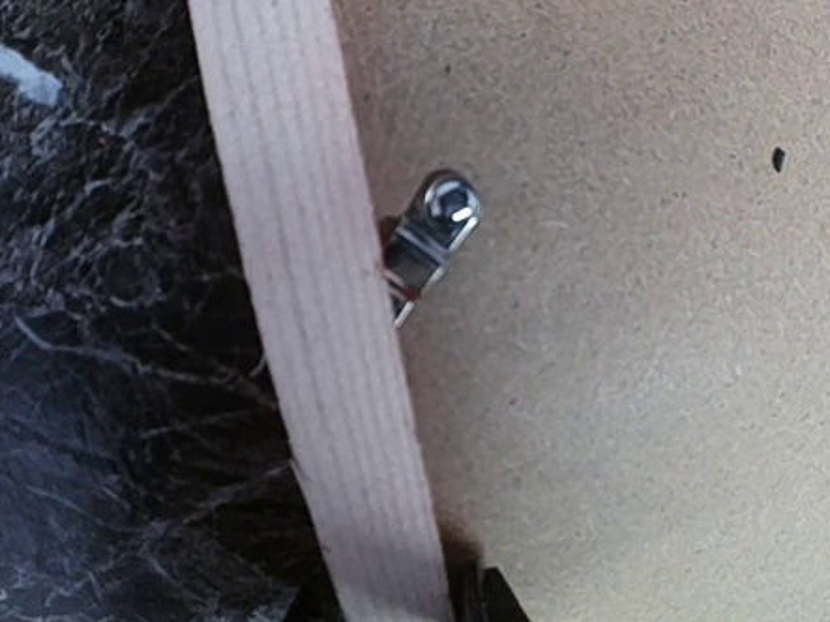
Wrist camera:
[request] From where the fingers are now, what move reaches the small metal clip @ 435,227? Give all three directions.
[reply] right 0.3 cm; up 5.6 cm; forward 1.7 cm
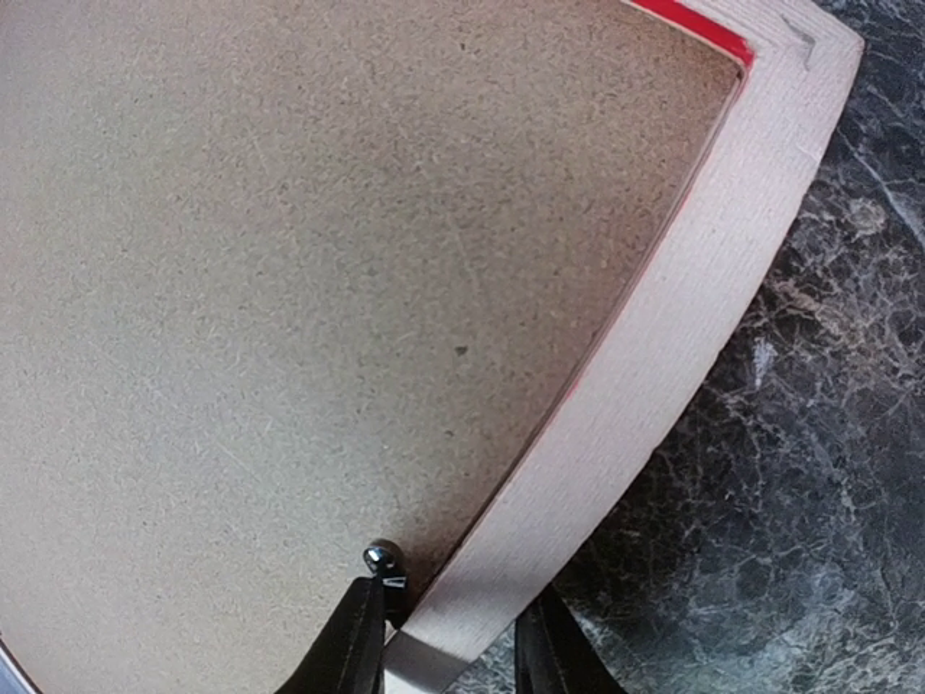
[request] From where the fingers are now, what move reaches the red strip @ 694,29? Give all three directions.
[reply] right 4.6 cm; up 11.0 cm; forward 3.0 cm
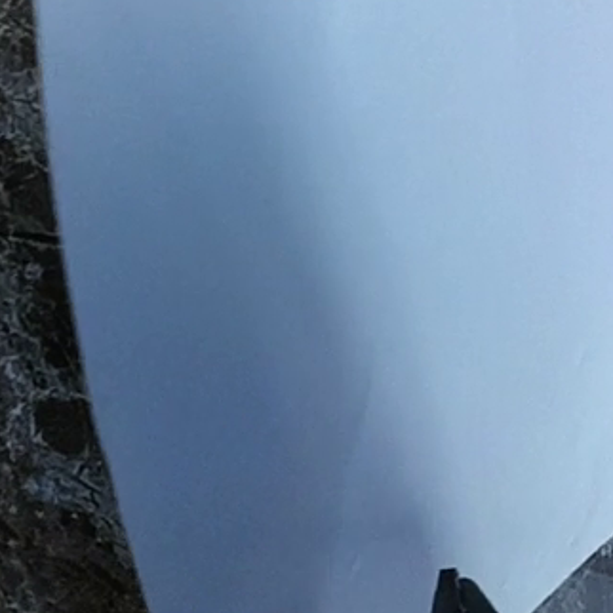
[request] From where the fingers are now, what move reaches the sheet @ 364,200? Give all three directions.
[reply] right 1.1 cm; up 1.9 cm; forward 13.9 cm
